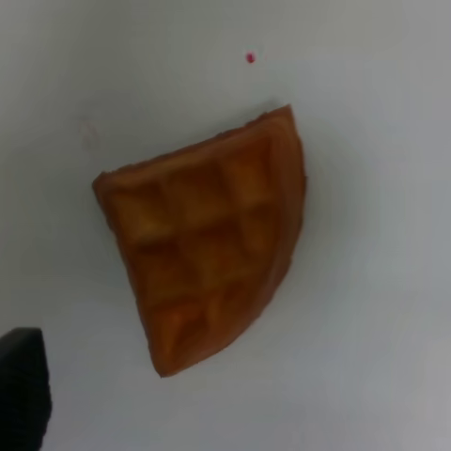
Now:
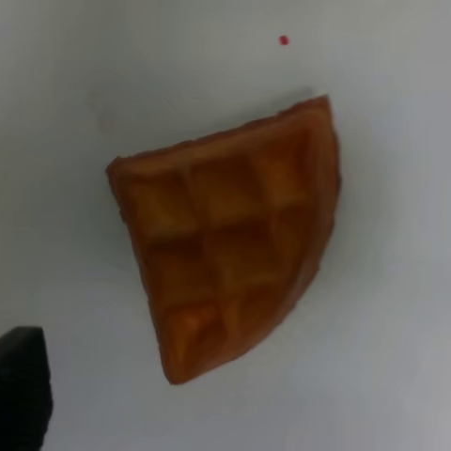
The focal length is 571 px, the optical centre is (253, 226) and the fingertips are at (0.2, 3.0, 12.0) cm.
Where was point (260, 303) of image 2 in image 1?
[238, 297]
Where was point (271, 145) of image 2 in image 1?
[238, 151]
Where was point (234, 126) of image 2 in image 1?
[207, 137]
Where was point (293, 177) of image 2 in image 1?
[260, 179]
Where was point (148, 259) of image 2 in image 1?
[134, 262]
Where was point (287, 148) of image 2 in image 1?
[255, 154]
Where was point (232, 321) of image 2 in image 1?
[213, 316]
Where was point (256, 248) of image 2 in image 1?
[230, 246]
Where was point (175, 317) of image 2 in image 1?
[161, 315]
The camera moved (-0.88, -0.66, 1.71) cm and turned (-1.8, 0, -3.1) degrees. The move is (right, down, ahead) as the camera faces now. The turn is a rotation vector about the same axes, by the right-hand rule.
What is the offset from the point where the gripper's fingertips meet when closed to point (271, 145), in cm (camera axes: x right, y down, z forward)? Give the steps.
Same point in image 1: (238, 151)
Lens distortion: small
With the camera's turn undone = (238, 151) rotated by (1.8, 0, 3.1) degrees = (243, 132)
Shift in x = 243 - 271 = -28 px
Pixels from centre = 243 - 253 = -10 px
Depth = (focal length · move right - pixels from centre · move ahead) / shift = (571 · (-0.88) - (-10) · 1.71) / (-28) = (-502.48 - (-17.1)) / (-28) = -485.38 / (-28) = 17.3 cm
Right of the camera = (x - centre x) · depth / focal length = (271 - 253) · 17.3 / 571 = 0.5 cm
Down from the camera = (y - centre y) · depth / focal length = (145 - 226) · 17.3 / 571 = -2.5 cm
From the fingertips = (right, down, depth) - fingertips = (0.5, -2.5, 17.3) - (0.2, 3.0, 12.0) = (0.3, -5.5, 5.3) cm
Is that point where the fingertips would close? no
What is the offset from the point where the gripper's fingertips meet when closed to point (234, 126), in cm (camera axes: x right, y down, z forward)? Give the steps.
Same point in image 1: (207, 137)
Lens distortion: small
With the camera's turn undone = (207, 137) rotated by (1.8, 0, 3.1) degrees = (212, 116)
Shift in x = 212 - 234 = -22 px
Pixels from centre = 212 - 253 = -41 px
Depth = (focal length · move right - pixels from centre · move ahead) / shift = (571 · (-0.88) - (-41) · 1.71) / (-22) = (-502.48 - (-70.11)) / (-22) = -432.37 / (-22) = 19.7 cm
Right of the camera = (x - centre x) · depth / focal length = (234 - 253) · 19.7 / 571 = -0.7 cm
Down from the camera = (y - centre y) · depth / focal length = (126 - 226) · 19.7 / 571 = -3.5 cm
From the fingertips = (right, down, depth) - fingertips = (-0.7, -3.5, 19.7) - (0.2, 3.0, 12.0) = (-0.9, -6.5, 7.7) cm
Is that point where the fingertips would close? no
